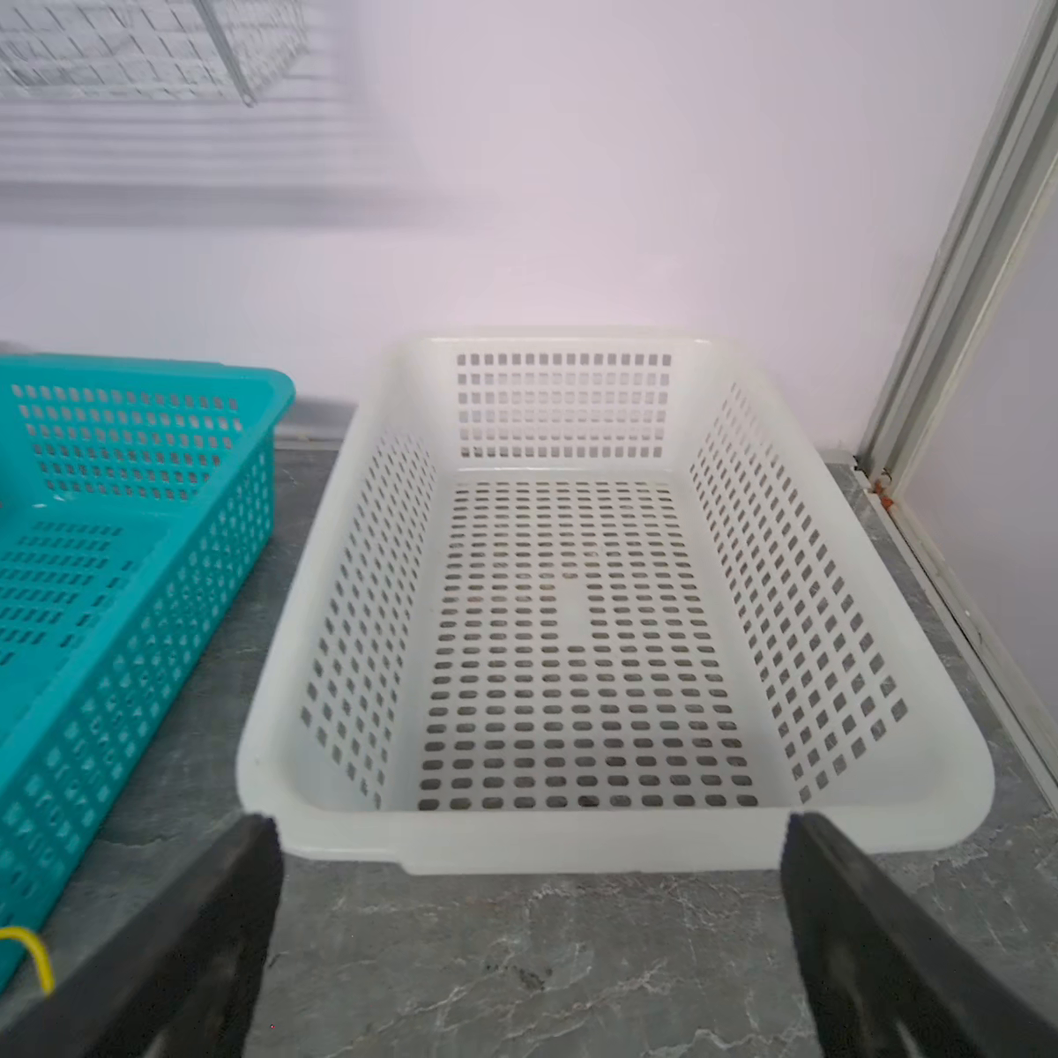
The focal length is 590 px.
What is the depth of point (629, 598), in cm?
38.6
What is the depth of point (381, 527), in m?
0.334
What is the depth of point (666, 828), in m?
0.187
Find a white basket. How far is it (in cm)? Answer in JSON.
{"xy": [601, 651], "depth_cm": 35.5}
